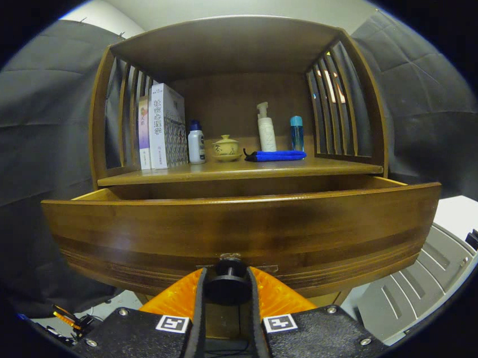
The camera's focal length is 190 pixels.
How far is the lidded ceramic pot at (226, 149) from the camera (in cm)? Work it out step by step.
Real size: about 7.8 cm
Edges: (212, 148), (240, 148)
Size in pixels = 240 - 212 = 28 px
Distance from the camera = focal length * real size / size in pixels = 190 * 7.8 / 28 = 52.9 cm
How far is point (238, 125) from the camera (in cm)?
59.6
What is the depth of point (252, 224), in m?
0.14
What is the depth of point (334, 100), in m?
0.38
